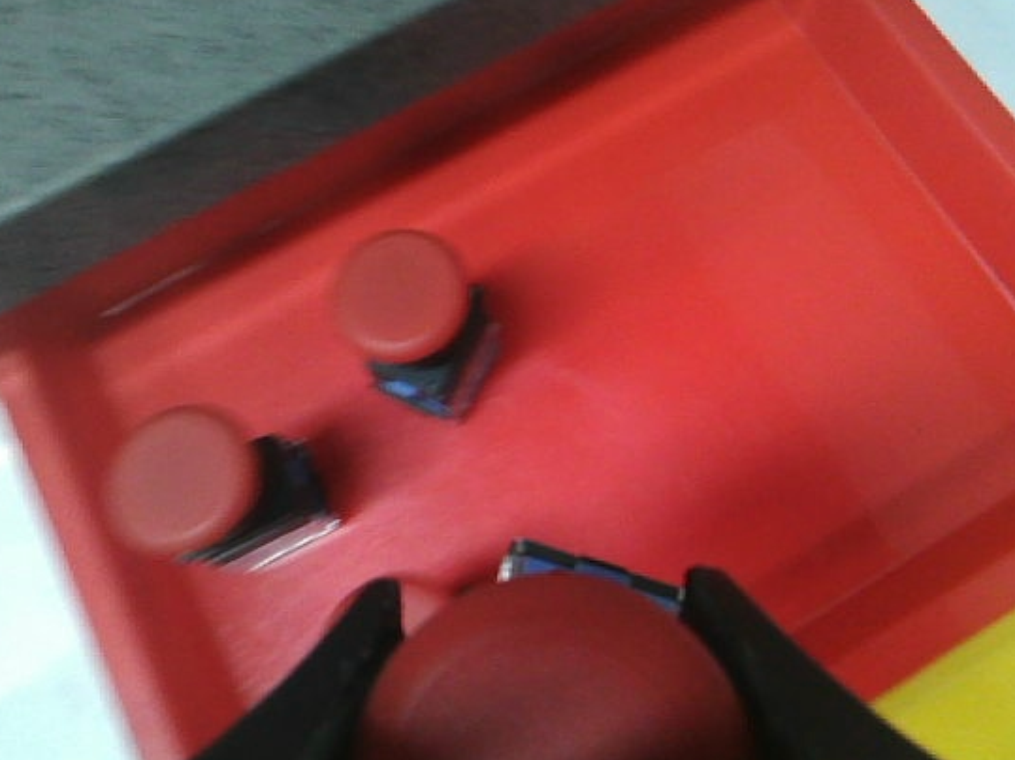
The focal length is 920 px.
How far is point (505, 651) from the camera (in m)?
0.083
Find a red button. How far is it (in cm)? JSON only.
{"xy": [403, 292], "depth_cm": 25.3}
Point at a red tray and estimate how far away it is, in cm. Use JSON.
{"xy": [827, 354], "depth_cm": 31.4}
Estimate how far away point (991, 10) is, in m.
0.352
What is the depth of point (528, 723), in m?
0.080
